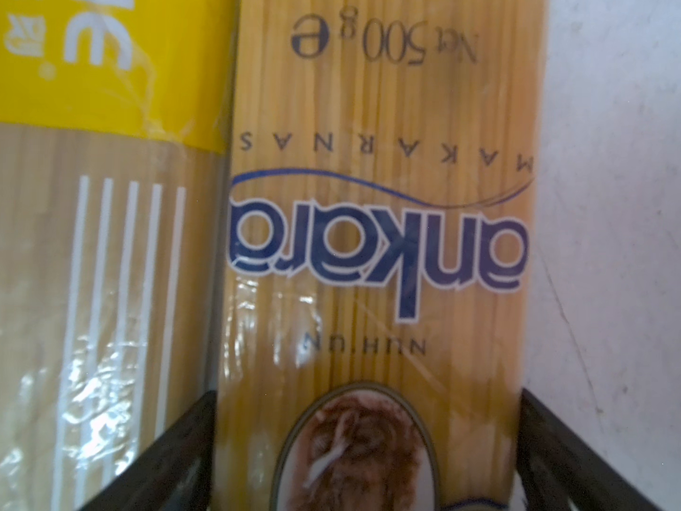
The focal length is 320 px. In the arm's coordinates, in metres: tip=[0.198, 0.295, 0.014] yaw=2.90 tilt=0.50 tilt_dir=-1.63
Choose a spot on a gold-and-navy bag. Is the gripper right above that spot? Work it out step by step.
Gold-and-navy bag: at (377, 218)
Where the gripper would land: (356, 407)
Offset right in the picture ≈ 0.007 m
Offset up in the picture ≈ 0.051 m
Picture right, in the arm's axes = (cos(yaw), sin(yaw)) = (cos(2.90), sin(2.90)) = (-0.971, 0.239)
Picture up, in the arm's axes = (-sin(yaw), cos(yaw)) = (-0.239, -0.971)
Move = offset right × picture right + offset up × picture up = 0.007 × (-0.971, 0.239) + 0.051 × (-0.239, -0.971) = (-0.019, -0.048) m
New position = tip + move = (0.198, 0.295) + (-0.019, -0.048) = (0.179, 0.247) m
Distance to move = √((-0.019)² + (-0.048)²) = 0.052 m
Lined up (within 0.02 m)? 0.052 ≥ 0.02, so no
